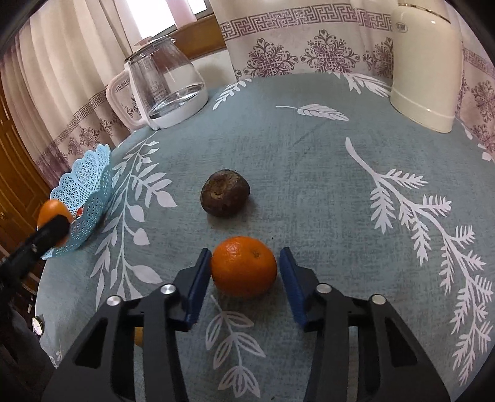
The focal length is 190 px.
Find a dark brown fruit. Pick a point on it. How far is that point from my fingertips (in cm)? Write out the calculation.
Where the fingertips would meet: at (247, 256), depth ≈ 12.9 cm
Dark brown fruit: at (225, 192), depth ≈ 15.1 cm
Ahead = object depth - fingertip depth = 15.1 - 12.9 = 2.2 cm
Right of the fingertips ≈ -1.7 cm
Down from the fingertips ≈ -4.5 cm
Distance = √(ahead² + right² + down²) = √(2.2² + (-1.7)² + (-4.5)²) = 5.3 cm
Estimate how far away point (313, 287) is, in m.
0.08
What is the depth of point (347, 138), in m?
0.17
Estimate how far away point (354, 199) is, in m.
0.13
